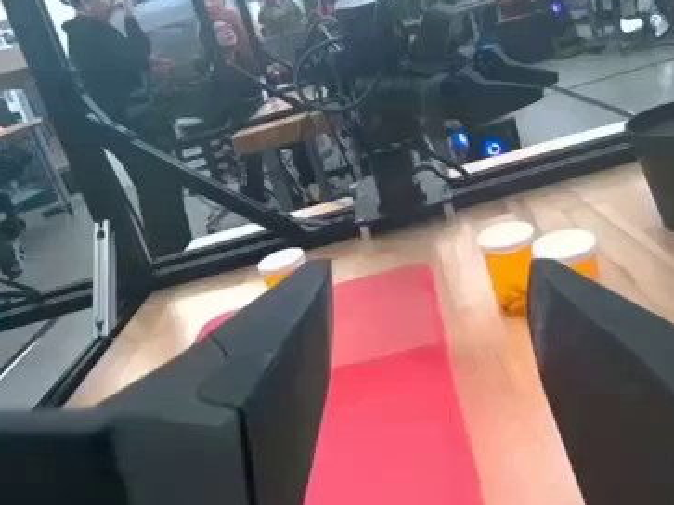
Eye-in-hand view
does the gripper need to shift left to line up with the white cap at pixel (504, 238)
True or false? false
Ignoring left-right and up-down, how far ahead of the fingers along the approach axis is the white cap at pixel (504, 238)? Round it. approximately 0.34 metres
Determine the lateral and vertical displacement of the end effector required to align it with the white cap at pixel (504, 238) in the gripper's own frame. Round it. 0.09 metres to the right, 0.15 metres down
